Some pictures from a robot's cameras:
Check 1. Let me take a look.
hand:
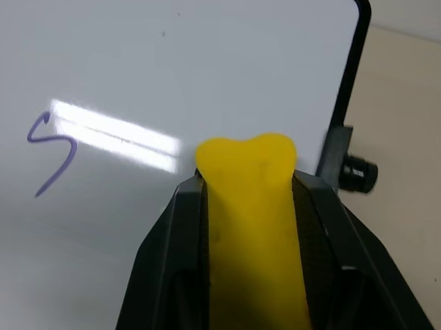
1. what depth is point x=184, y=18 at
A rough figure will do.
13 cm.
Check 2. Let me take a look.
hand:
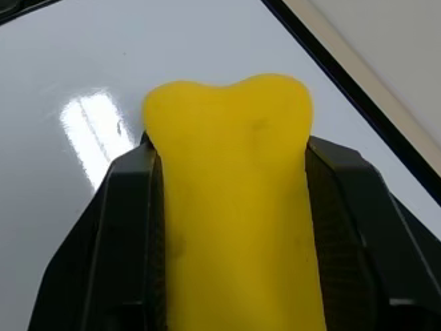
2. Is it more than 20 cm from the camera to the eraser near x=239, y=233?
No.
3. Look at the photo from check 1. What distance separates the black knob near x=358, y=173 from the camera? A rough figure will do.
It's about 11 cm away.
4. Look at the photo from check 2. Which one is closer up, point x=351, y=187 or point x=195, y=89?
Point x=351, y=187.
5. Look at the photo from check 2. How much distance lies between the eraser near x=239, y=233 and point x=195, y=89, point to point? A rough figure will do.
Just about 4 cm.
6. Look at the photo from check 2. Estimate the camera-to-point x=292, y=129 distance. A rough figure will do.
Approximately 10 cm.
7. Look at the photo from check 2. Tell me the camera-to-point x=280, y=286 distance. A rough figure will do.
It's 9 cm away.
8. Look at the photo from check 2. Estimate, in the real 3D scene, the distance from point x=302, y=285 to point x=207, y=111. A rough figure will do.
Close to 4 cm.
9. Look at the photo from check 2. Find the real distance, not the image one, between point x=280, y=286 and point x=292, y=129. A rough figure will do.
Estimated: 3 cm.
